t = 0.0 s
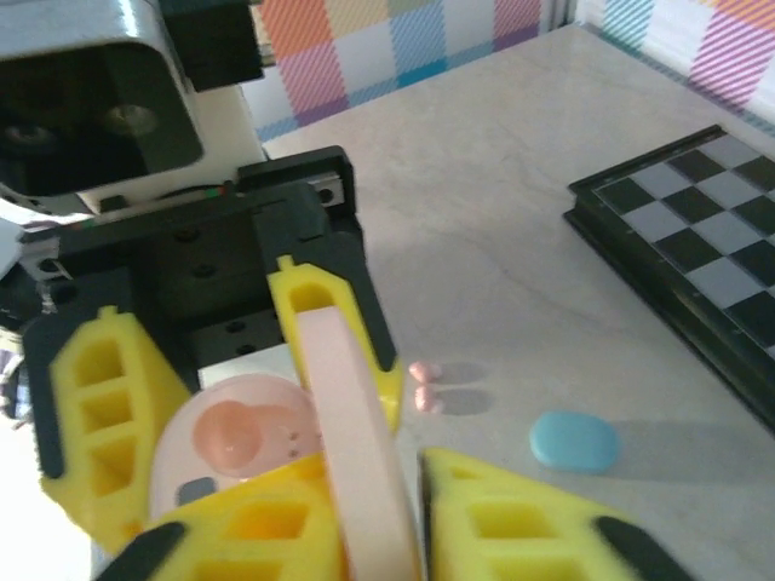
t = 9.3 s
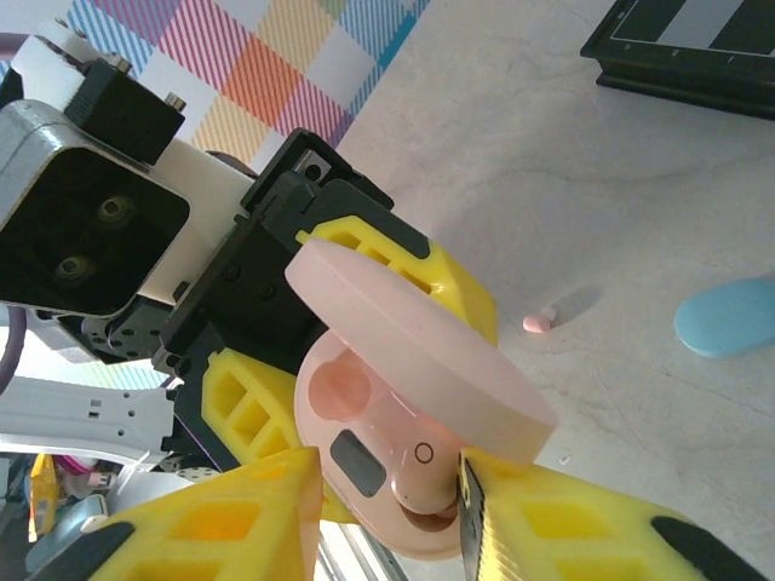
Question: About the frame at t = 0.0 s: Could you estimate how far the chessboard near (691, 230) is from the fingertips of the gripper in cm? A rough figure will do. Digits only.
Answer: 43

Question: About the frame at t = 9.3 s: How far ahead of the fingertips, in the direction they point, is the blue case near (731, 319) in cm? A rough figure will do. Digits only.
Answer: 18

